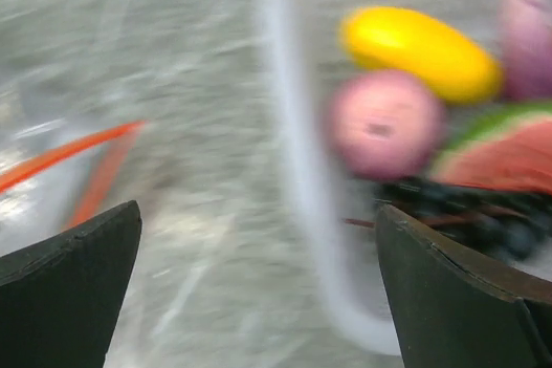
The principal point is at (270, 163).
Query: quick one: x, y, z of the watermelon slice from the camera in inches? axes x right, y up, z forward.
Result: (6.8, 0.5, 10.3)
